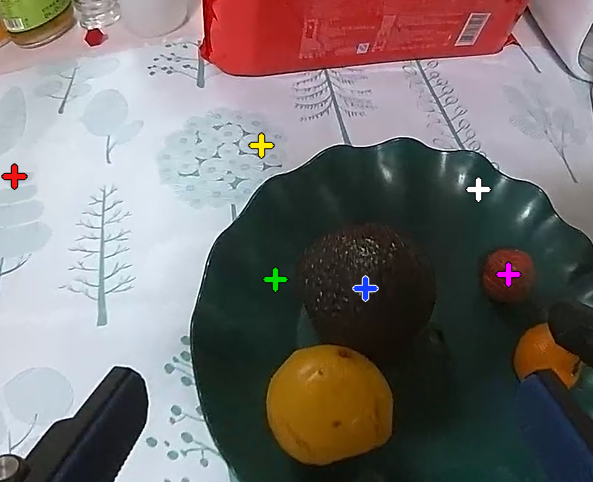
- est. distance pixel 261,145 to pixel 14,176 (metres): 0.185
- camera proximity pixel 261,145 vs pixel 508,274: pixel 508,274
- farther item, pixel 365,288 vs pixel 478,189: pixel 478,189
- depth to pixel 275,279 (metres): 0.240
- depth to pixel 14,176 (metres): 0.284
